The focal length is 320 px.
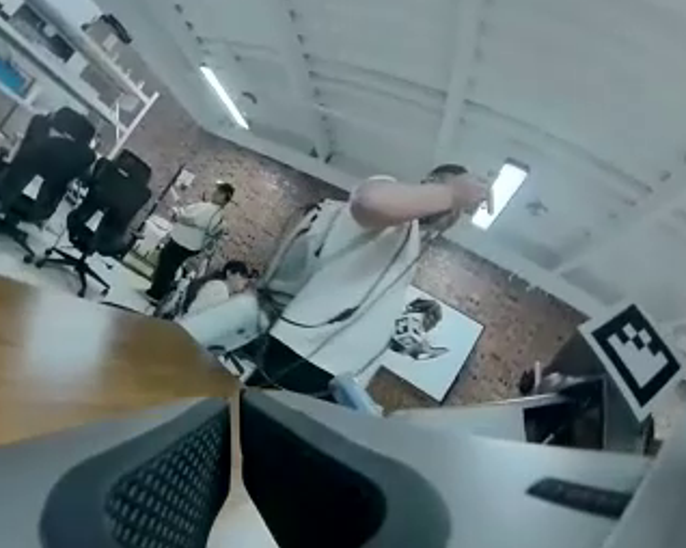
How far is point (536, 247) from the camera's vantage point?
378.6cm

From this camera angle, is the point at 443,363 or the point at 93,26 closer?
the point at 93,26

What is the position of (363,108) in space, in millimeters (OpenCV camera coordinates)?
(272, -1625, 3100)

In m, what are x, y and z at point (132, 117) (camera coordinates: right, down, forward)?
(-2.232, -1.749, 2.812)

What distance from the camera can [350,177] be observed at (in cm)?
416.2

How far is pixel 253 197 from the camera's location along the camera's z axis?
414.0 centimetres

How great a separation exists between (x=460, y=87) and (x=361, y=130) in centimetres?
150.2

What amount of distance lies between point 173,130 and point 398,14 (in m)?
3.616

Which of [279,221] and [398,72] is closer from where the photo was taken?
[398,72]

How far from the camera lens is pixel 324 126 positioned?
367.7cm

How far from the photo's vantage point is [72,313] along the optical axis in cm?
37.0

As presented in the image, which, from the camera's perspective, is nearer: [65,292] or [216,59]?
[65,292]

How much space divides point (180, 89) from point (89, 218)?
2.962m

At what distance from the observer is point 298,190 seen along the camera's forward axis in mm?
4160

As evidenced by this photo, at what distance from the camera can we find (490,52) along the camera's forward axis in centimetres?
189.6

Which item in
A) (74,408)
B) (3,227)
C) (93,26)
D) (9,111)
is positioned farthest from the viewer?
(9,111)

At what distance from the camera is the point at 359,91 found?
9.439ft

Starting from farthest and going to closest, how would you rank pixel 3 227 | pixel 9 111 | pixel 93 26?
1. pixel 9 111
2. pixel 93 26
3. pixel 3 227

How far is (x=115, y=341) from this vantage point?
40.7cm

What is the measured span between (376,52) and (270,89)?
1.633 metres

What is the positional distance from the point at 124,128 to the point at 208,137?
6.060 feet

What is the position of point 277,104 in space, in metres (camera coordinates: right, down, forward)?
(-0.710, -2.068, 3.615)

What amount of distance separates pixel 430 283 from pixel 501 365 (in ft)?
3.952
